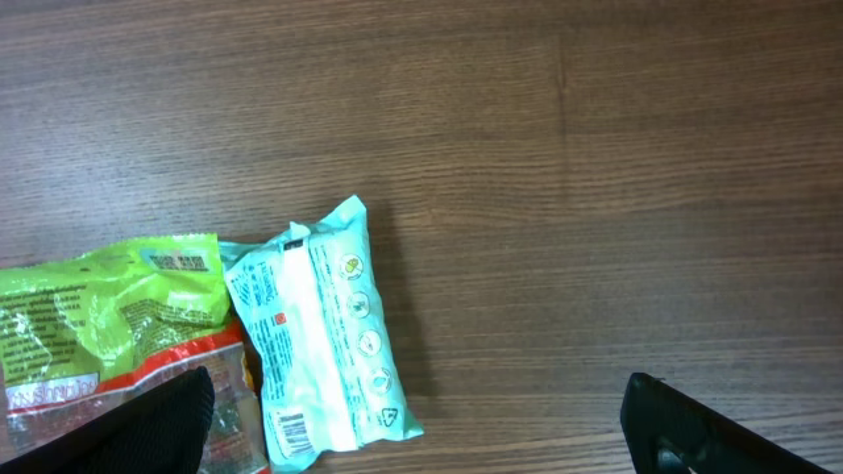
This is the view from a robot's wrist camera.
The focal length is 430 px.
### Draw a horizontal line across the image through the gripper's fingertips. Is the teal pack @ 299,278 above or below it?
above

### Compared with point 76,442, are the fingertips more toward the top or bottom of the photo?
top

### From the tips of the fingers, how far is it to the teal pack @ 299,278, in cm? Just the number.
12.6

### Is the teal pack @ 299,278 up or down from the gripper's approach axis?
down

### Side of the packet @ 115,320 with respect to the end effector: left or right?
left

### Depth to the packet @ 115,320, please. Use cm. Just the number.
22.5

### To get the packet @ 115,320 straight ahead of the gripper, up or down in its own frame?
down

